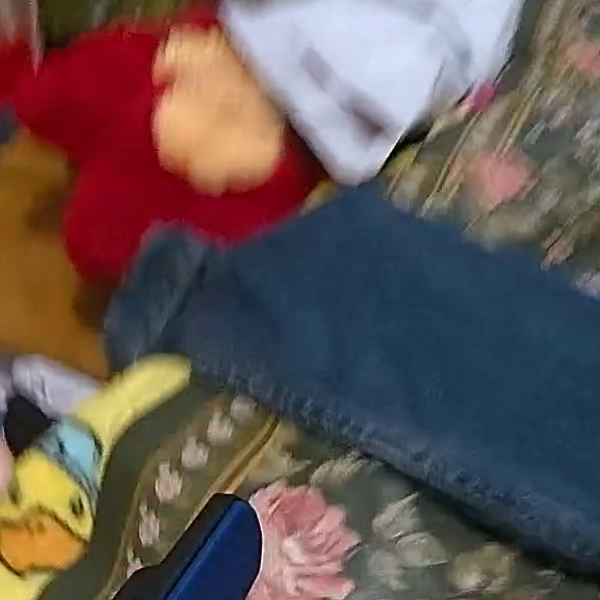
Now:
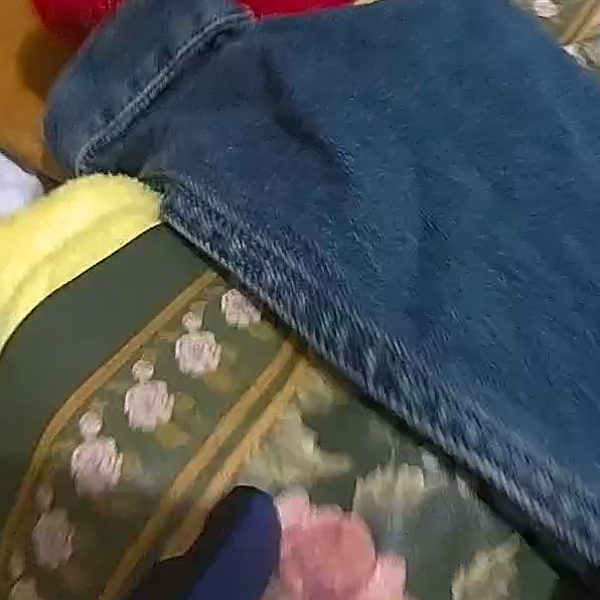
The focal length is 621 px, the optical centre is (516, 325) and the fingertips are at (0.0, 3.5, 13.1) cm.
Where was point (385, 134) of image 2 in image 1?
[306, 296]
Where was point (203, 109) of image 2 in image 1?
[204, 309]
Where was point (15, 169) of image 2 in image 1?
[89, 379]
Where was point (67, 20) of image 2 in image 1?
[101, 275]
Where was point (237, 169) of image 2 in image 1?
[227, 335]
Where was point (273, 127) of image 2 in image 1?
[243, 309]
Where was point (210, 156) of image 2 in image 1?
[212, 333]
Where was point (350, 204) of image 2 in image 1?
[292, 337]
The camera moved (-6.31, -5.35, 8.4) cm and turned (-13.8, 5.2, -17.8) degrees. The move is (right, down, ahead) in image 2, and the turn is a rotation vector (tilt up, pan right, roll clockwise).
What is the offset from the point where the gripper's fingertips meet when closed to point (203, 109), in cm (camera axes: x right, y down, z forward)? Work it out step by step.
Same point in image 1: (204, 309)
Lens distortion: too large to triangulate
Estimated depth: about 15.8 cm
Right of the camera: about -9.2 cm
Down from the camera: about -6.4 cm
From the fingertips = (right, down, depth) - fingertips = (-9.2, -6.4, 15.8) - (0.0, 3.5, 13.1) = (-9.2, -9.9, 2.7) cm
Between the fingers? no
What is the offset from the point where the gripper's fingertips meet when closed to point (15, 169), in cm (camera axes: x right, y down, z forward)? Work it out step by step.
Same point in image 1: (89, 379)
Lens distortion: too large to triangulate
Estimated depth: about 20.8 cm
Right of the camera: about -23.0 cm
Down from the camera: about -7.2 cm
From the fingertips = (right, down, depth) - fingertips = (-23.0, -7.2, 20.8) - (0.0, 3.5, 13.1) = (-23.0, -10.7, 7.7) cm
Between the fingers? no
